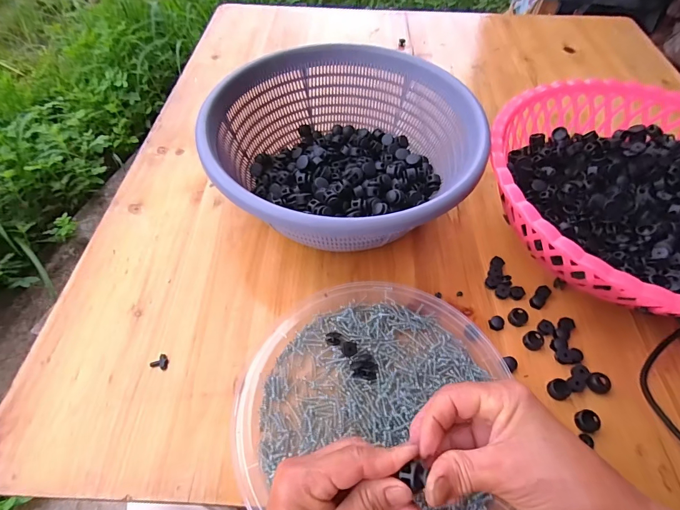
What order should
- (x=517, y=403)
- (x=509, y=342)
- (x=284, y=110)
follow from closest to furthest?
1. (x=517, y=403)
2. (x=509, y=342)
3. (x=284, y=110)

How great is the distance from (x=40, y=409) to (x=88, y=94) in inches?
79.02

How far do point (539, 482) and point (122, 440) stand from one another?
0.307m

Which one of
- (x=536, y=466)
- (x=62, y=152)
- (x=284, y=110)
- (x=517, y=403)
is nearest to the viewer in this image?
(x=536, y=466)

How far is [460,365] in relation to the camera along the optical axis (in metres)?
0.328

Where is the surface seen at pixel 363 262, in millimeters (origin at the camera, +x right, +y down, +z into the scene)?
(26, 9, 400)

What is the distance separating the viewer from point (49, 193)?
1.602 m

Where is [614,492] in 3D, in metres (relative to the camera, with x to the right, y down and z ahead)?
(0.145, 0.126, 0.191)

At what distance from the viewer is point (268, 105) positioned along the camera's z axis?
0.448 m

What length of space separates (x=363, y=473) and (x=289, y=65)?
431 mm

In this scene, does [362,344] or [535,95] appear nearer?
[362,344]

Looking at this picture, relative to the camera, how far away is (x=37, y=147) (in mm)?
1556

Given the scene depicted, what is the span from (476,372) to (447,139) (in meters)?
0.260

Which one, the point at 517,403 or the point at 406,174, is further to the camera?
the point at 406,174

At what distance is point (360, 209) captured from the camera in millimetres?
360

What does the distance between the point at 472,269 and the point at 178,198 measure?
363mm

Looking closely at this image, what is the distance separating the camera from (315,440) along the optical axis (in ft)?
0.957

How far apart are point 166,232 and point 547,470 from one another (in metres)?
0.413

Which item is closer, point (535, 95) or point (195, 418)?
point (195, 418)

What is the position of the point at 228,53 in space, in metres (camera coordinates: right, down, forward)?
(-0.201, -0.362, 0.647)

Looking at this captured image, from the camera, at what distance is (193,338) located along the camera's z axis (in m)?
0.347

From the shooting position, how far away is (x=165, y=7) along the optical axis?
1.752 meters

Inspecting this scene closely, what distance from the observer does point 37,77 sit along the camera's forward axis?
2002 millimetres
